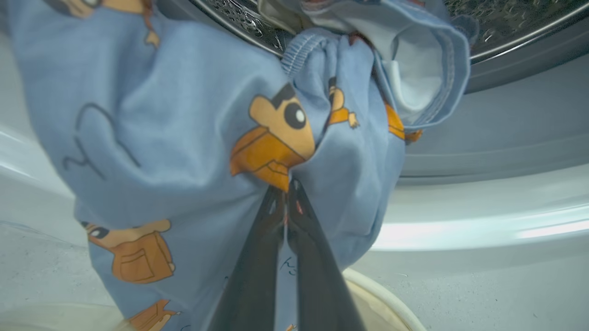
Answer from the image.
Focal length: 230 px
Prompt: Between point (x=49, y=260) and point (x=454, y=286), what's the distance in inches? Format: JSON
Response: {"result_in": 30.6}

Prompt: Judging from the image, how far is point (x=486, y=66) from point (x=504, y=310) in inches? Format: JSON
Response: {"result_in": 27.7}

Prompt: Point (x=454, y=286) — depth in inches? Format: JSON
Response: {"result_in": 20.3}

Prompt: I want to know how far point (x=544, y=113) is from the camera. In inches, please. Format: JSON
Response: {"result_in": 4.3}

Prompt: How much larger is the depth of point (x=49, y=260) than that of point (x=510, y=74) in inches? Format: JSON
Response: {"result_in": 7.5}

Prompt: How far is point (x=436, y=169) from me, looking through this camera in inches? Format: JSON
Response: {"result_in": 5.1}

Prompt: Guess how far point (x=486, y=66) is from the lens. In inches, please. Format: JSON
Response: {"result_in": 5.4}

